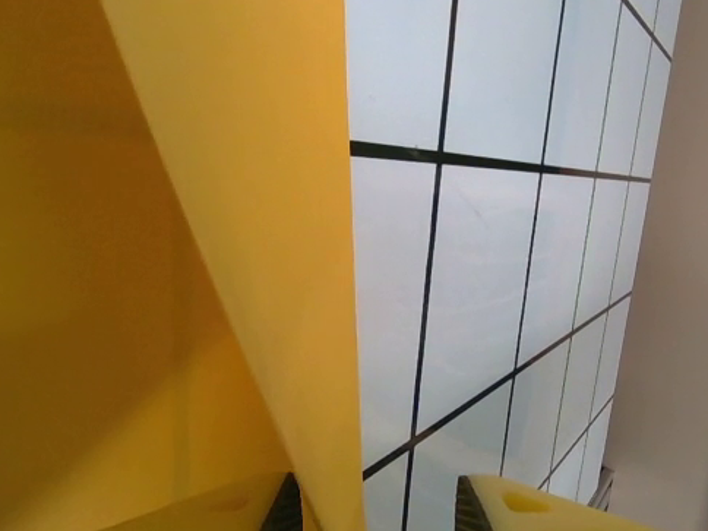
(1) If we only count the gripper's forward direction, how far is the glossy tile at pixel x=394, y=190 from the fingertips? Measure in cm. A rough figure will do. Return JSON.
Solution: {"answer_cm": 9}
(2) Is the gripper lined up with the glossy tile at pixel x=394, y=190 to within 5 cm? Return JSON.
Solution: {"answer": true}
